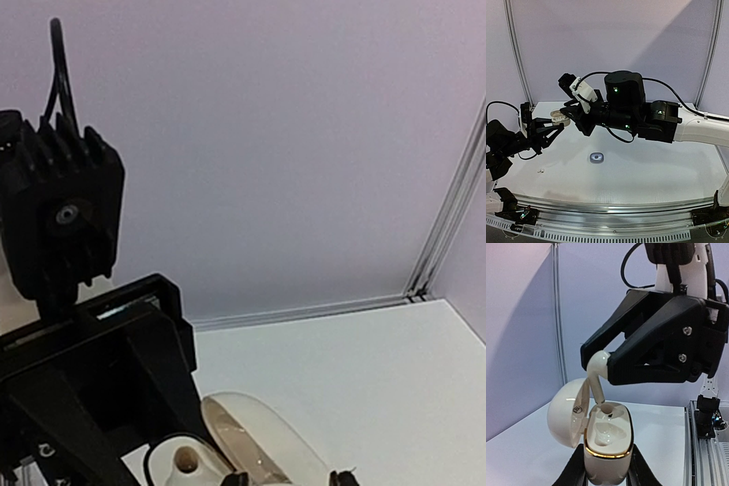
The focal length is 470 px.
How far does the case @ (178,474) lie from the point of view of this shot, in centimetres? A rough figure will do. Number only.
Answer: 11
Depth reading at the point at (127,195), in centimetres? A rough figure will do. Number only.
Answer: 58
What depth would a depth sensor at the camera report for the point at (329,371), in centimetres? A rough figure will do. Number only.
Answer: 63
